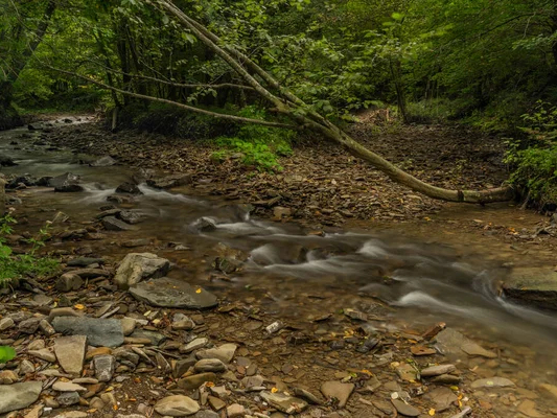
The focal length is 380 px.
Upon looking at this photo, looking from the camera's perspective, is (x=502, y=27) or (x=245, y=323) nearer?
(x=245, y=323)

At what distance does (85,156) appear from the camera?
1597cm

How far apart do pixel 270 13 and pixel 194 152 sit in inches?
233

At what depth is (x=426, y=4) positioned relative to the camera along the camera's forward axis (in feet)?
42.8

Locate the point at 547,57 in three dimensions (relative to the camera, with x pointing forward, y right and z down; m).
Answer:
(11.56, 8.07, -4.54)

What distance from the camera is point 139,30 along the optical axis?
8518mm

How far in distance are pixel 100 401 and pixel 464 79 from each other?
16.6 m

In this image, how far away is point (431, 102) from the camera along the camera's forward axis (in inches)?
1067

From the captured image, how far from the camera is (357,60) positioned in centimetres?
743

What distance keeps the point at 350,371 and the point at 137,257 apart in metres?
3.21

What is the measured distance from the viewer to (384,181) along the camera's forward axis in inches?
430

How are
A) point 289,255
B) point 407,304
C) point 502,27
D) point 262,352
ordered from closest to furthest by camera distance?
point 262,352 → point 407,304 → point 289,255 → point 502,27

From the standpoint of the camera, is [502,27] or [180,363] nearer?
[180,363]

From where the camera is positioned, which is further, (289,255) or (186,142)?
(186,142)

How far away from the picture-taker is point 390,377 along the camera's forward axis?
3441mm

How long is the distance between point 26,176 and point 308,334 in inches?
449

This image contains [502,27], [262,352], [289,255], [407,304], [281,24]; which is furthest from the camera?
[281,24]

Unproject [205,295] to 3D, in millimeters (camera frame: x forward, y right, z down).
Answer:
(4806, -921, 1085)

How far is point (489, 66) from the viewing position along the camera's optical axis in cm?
1231

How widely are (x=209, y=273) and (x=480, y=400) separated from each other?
367 centimetres

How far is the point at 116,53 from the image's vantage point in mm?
24117

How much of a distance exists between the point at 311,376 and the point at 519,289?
3.34m

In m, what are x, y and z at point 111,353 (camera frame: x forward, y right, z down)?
(3.33, -1.46, 1.26)
